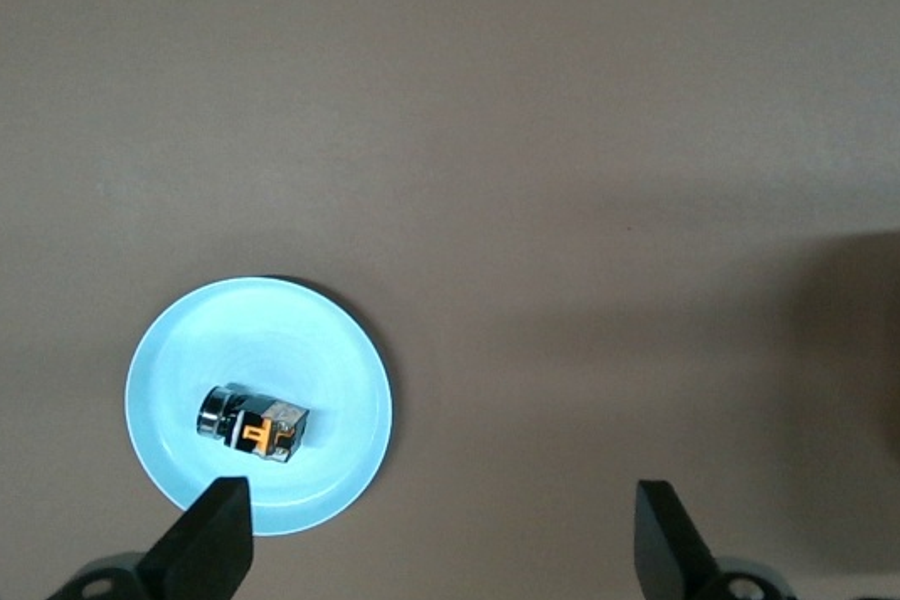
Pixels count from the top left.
forward distance from the gripper tips along the tool axis to the blue plate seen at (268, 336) (inches)	11.4
left/right shift for the blue plate (inches; count right as positive)	-5.6
